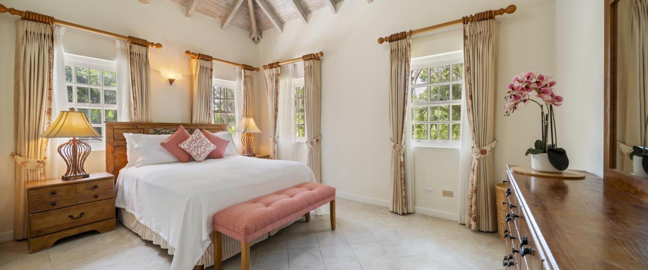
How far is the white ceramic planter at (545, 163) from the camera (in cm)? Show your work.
Edges: (532, 168), (563, 170)
Physical size ≈ 20.6 cm
Size in pixels = √((563 - 532)² + (170 - 168)²) = 31 px
Focal length ≈ 240 px
Distance = focal length · physical size / size in pixels = 240 · 20.6 / 31 = 159.5 cm
